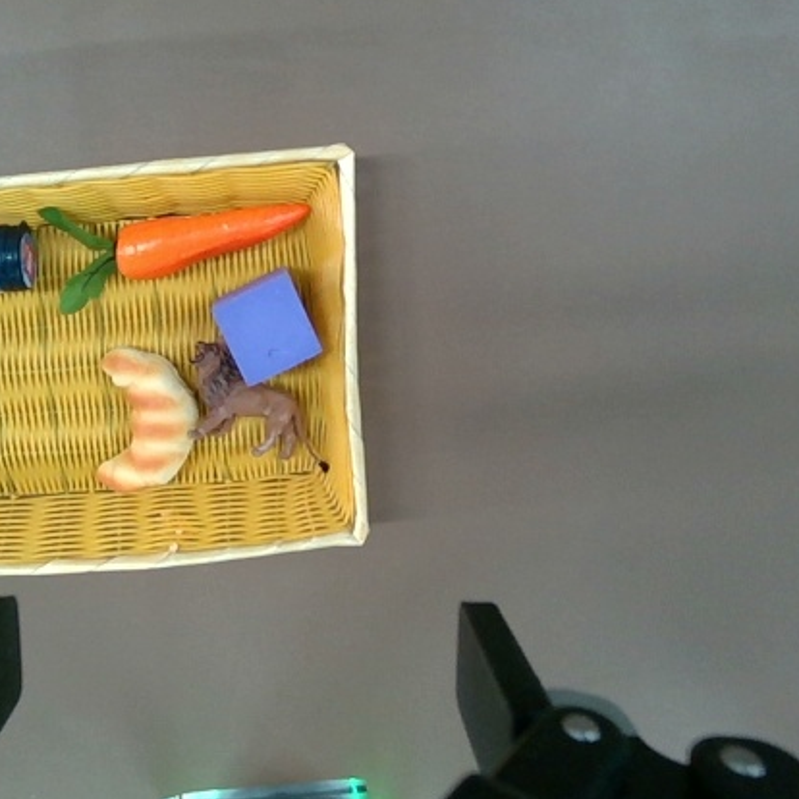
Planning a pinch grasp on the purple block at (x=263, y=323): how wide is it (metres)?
0.06 metres
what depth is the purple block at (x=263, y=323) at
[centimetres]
52 centimetres
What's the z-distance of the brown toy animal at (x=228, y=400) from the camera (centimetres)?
56 centimetres
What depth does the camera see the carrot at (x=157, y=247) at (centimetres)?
53 centimetres
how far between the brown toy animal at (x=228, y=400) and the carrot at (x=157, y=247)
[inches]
5 inches
